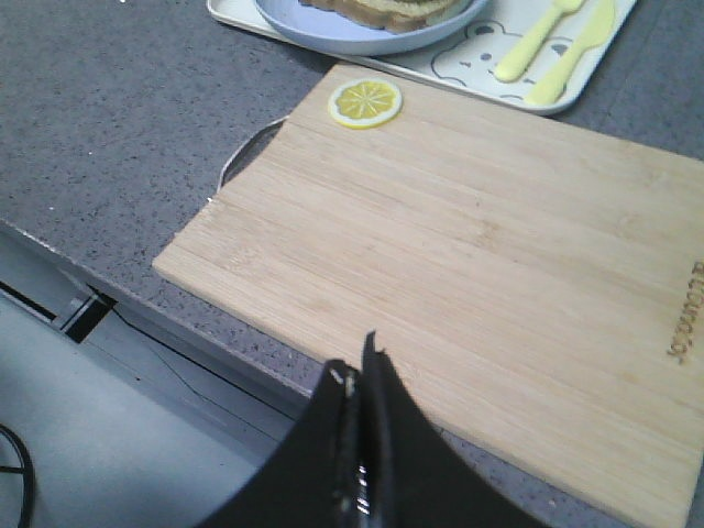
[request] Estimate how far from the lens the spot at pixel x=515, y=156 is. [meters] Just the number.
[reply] 0.38
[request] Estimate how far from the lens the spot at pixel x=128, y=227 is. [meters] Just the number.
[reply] 0.40
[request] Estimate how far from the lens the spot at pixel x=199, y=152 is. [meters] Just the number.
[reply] 0.44
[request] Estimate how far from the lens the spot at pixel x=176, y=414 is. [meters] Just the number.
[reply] 1.18
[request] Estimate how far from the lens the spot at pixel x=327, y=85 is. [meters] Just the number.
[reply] 0.44
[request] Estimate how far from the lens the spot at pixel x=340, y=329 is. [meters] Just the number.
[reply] 0.32
